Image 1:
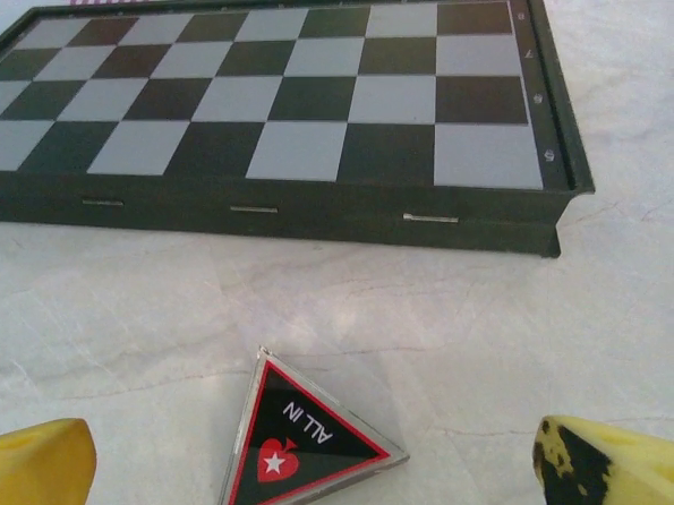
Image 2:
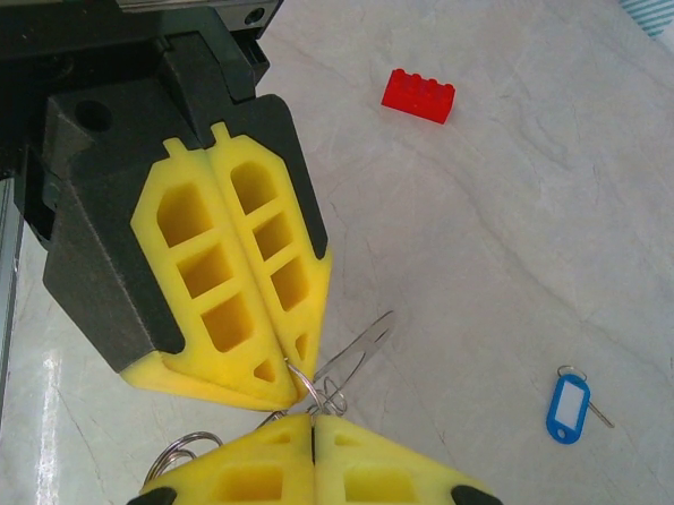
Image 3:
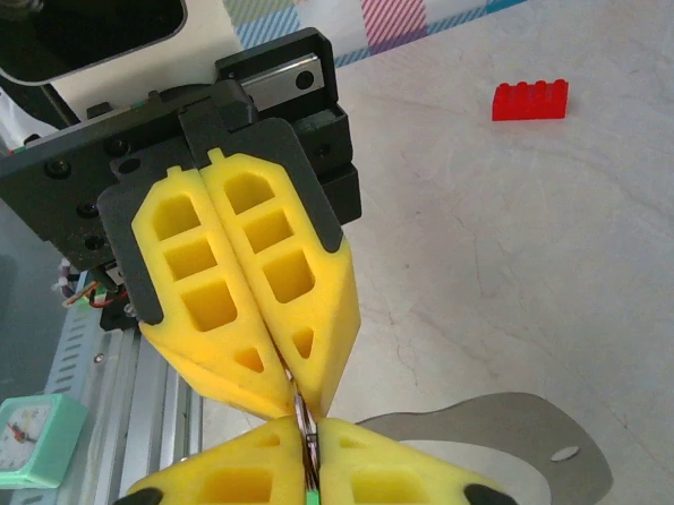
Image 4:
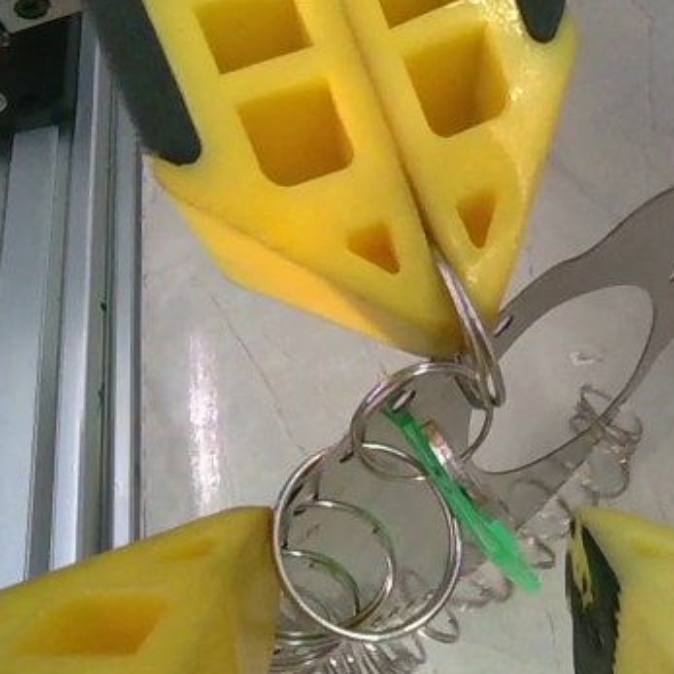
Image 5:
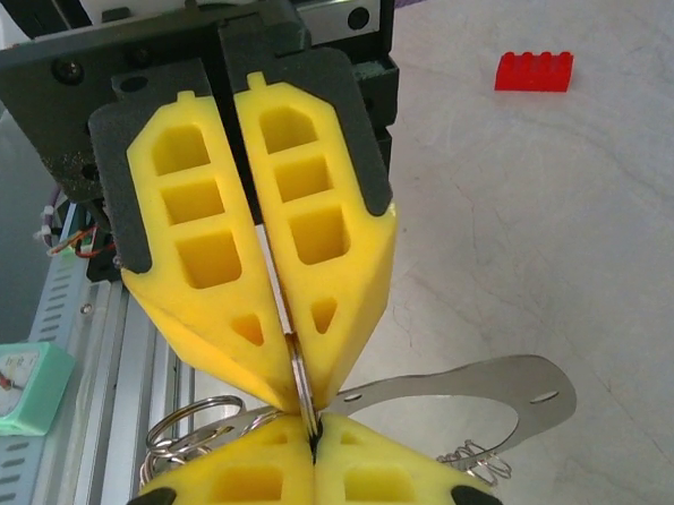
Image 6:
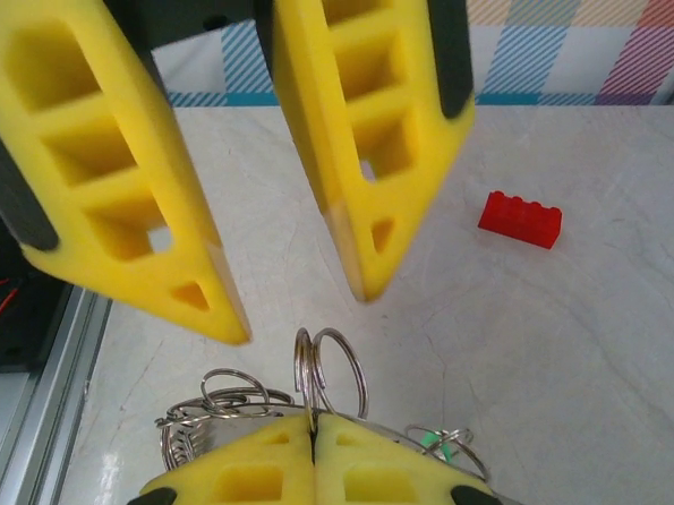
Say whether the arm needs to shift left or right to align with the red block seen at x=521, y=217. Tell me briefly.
Right, no doubt.

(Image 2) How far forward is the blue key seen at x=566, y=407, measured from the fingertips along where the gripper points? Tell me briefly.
The blue key seen at x=566, y=407: 157mm.

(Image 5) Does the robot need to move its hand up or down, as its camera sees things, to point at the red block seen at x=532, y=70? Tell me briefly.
Go up to aim at the red block seen at x=532, y=70.

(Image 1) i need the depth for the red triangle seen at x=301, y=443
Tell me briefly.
The red triangle seen at x=301, y=443 sits about 156mm away.

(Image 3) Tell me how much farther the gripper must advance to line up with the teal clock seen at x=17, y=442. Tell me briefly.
Something like 165mm.

